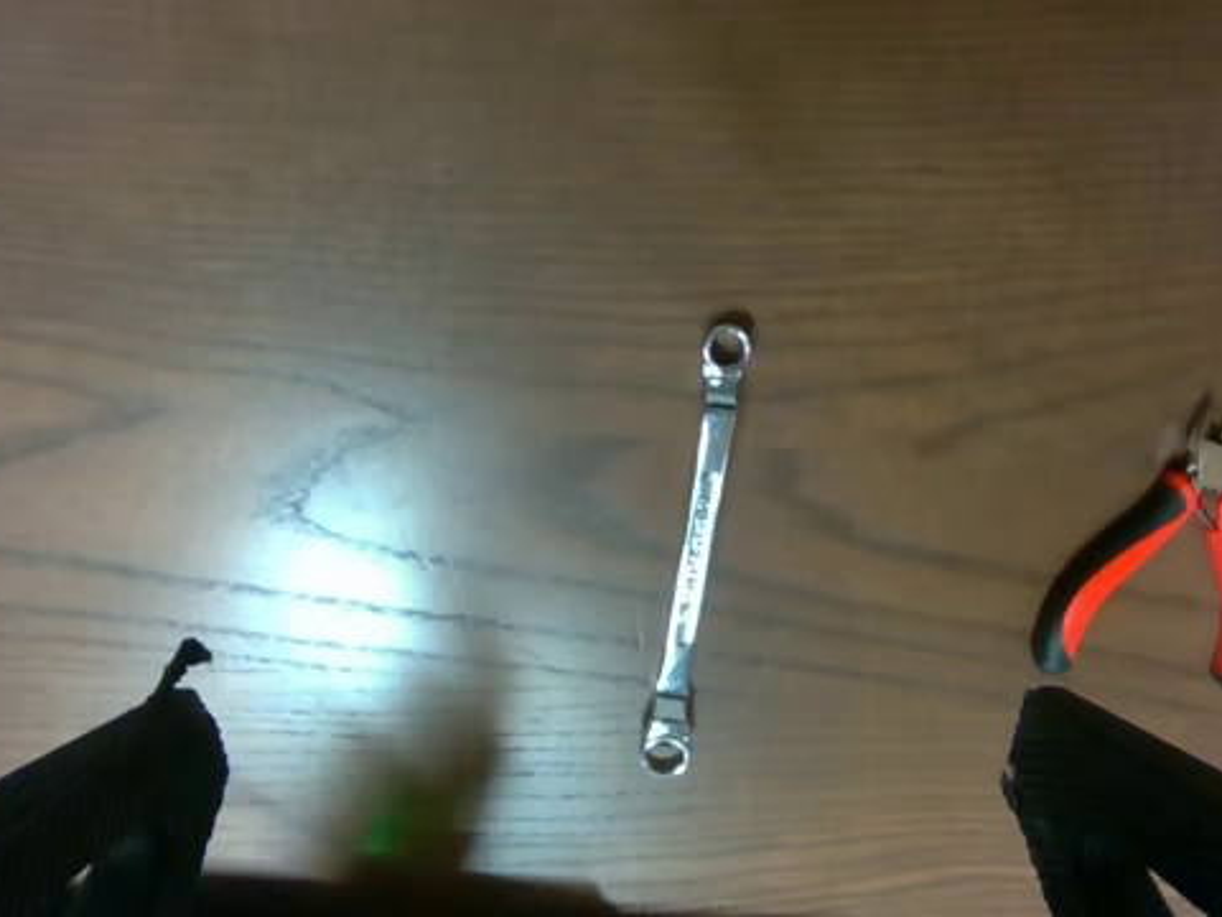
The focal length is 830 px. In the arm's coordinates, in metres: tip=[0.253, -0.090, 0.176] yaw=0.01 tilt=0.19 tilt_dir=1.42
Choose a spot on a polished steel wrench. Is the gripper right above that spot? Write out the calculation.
Polished steel wrench: at (726, 352)
Going straight down, the gripper lands at: (594, 425)
Gap right in the picture ~ 0.043 m
Gap up in the picture ~ 0.025 m
Picture right, in the arm's axes = (cos(yaw), sin(yaw)) = (cos(0.01), sin(0.01)) = (1.000, 0.010)
Picture up, in the arm's axes = (-sin(yaw), cos(yaw)) = (-0.010, 1.000)
Move = gap right * picture right + gap up * picture up = 0.043 * (1.000, 0.010) + 0.025 * (-0.010, 1.000) = (0.043, 0.025) m
Target = tip + move = (0.253, -0.090) + (0.043, 0.025) = (0.296, -0.065) m
Distance to move = sqrt(0.043**2 + 0.025**2) = 0.050 m
Lined up (within 0.02 m)? 0.050 >= 0.02, so no
